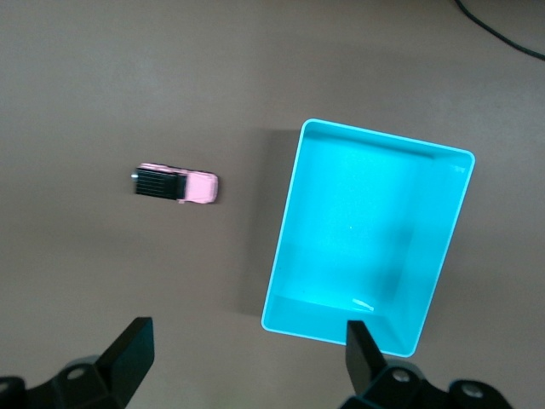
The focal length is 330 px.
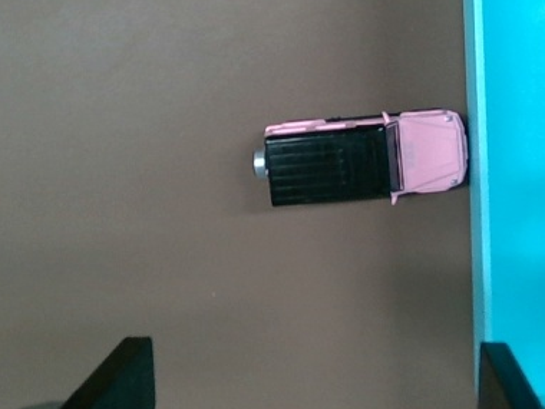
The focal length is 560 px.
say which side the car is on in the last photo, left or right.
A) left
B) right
B
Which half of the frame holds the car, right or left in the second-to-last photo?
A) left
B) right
A
